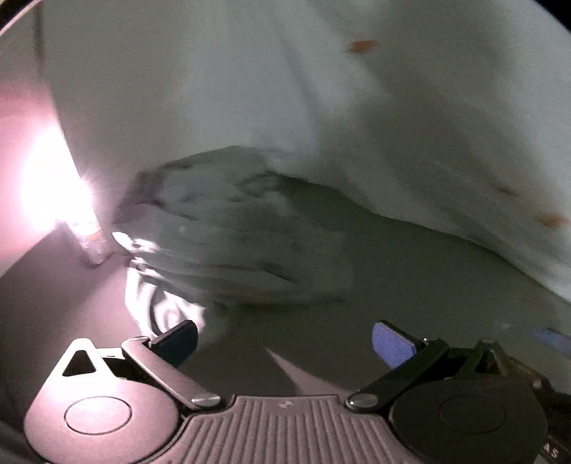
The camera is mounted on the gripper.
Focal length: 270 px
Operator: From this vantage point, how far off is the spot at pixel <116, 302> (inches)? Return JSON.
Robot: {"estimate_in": 13.6}
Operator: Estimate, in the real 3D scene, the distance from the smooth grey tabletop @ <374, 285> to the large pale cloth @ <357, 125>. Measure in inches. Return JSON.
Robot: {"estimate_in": 11.6}
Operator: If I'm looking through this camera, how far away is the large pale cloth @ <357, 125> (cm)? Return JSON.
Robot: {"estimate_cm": 44.5}
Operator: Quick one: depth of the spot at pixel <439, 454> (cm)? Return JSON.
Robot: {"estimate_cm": 3.7}
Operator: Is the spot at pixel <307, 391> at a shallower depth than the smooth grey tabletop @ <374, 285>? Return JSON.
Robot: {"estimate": true}
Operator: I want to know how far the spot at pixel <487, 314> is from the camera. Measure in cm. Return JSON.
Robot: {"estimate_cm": 32.8}
